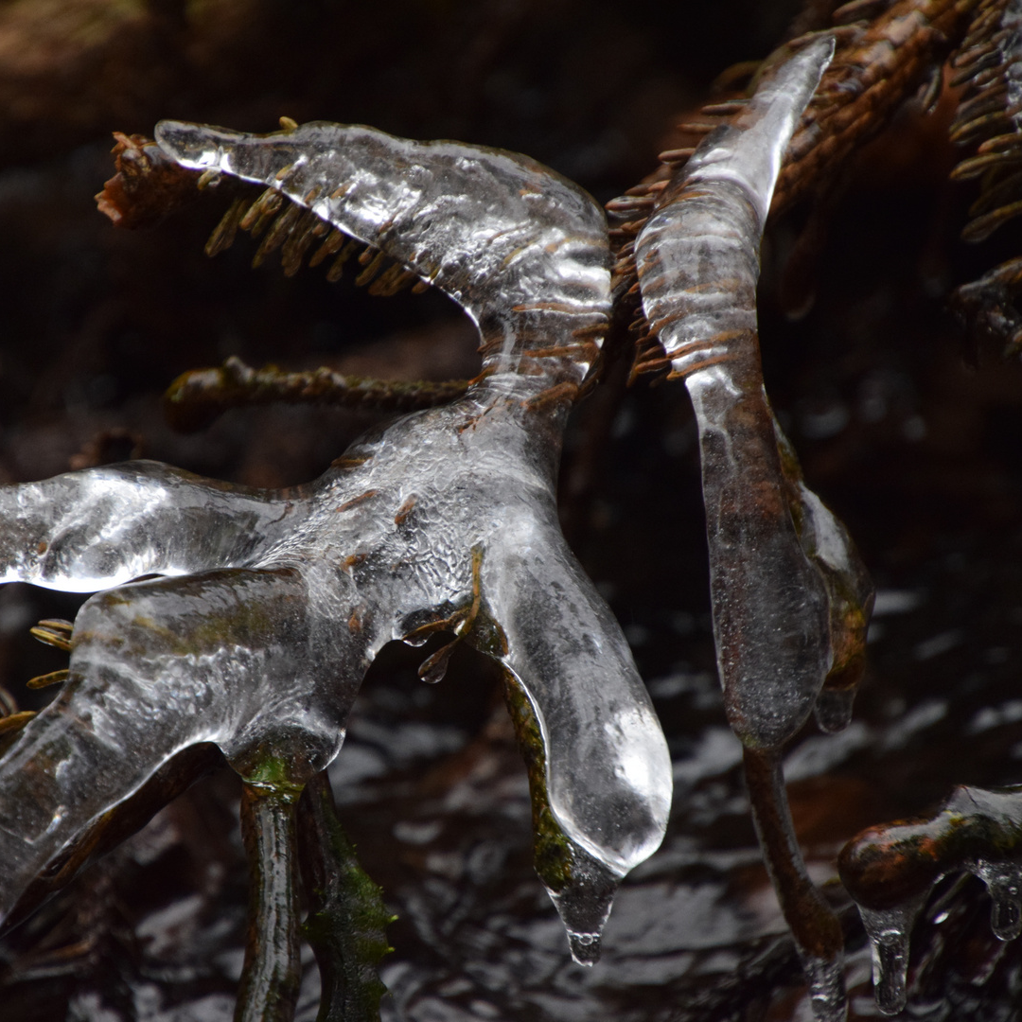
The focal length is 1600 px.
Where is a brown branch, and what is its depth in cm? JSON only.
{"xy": [291, 388], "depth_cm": 25.8}
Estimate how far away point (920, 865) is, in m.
0.218
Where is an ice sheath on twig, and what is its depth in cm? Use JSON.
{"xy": [281, 564], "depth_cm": 21.6}
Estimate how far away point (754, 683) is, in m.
0.207
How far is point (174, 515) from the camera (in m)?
0.221
